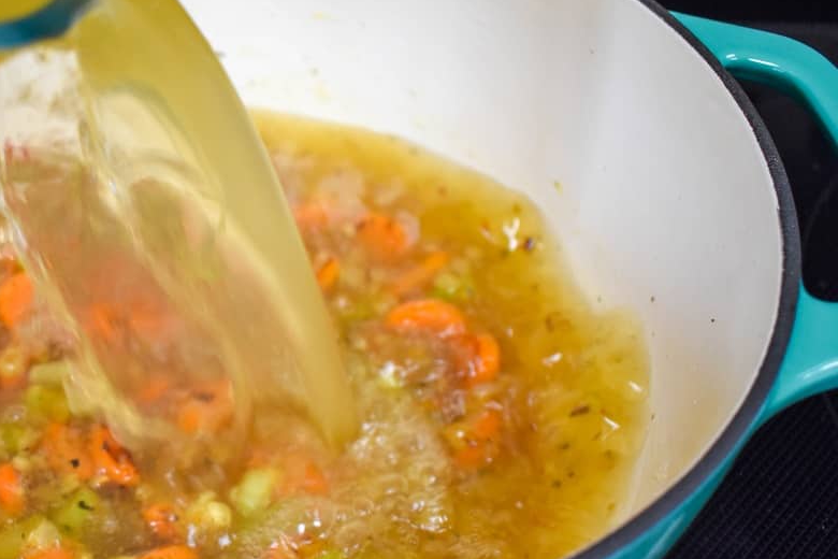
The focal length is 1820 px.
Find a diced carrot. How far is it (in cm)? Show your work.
Position in the image: (427, 317)
Edges: (386, 315), (465, 320)
Size in the image = sqrt((465 - 386)**2 + (320 - 315)**2) = 79 px
Physical size ~ 2.0 cm
Distance from the camera = focal length * physical size / size in the image = 1820 * 2.0 / 79 = 46.1 cm
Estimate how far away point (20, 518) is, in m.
0.410
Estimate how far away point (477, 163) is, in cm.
48.6
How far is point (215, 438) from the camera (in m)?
0.426
